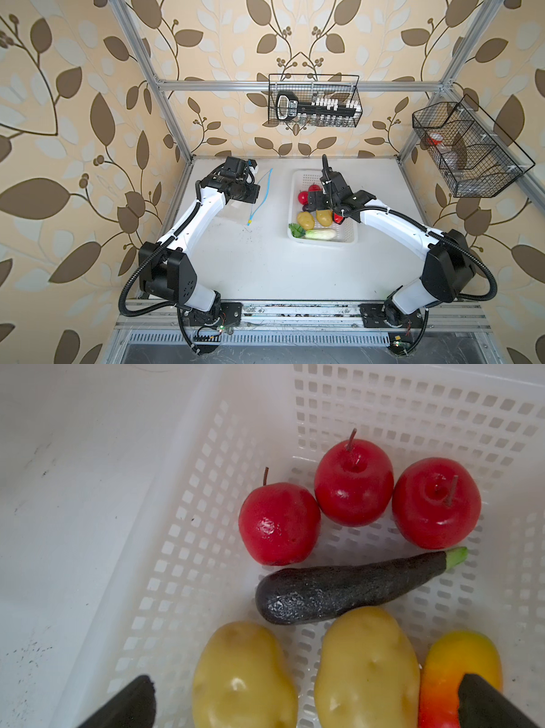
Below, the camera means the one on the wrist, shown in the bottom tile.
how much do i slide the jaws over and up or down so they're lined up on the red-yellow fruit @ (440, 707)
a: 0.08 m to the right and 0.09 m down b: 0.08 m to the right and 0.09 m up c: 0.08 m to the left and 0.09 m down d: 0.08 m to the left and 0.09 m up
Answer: a
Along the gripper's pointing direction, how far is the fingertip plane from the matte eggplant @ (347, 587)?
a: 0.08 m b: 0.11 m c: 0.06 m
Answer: b
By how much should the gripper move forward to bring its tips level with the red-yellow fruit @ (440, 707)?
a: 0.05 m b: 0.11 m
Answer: a
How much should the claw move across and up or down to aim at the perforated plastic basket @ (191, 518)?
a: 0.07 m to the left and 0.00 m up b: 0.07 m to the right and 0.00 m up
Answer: a
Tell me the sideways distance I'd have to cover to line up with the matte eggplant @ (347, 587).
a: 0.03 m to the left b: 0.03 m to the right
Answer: b
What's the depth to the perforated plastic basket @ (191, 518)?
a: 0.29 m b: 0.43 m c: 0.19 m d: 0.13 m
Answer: c
